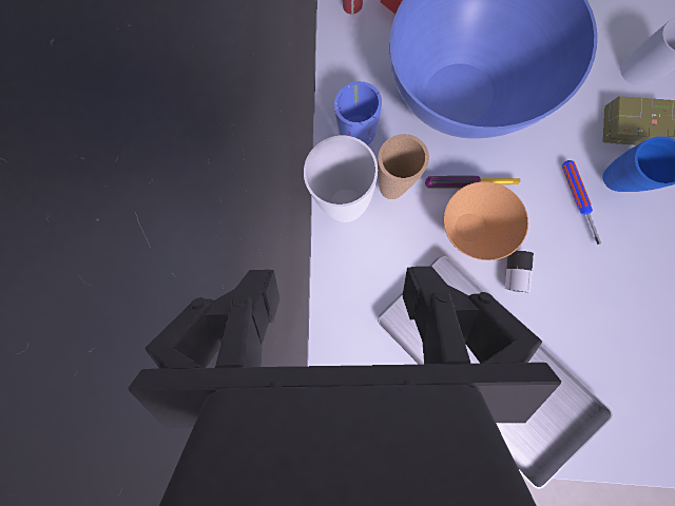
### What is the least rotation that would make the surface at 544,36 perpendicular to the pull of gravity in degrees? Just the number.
56

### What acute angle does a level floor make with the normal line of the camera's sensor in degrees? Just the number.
82

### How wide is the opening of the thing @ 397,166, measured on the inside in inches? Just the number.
2

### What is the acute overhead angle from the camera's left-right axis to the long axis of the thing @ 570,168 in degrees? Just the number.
76

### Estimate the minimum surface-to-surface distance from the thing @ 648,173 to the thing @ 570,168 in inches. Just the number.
1

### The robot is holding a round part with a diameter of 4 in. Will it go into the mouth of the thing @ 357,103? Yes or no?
No.

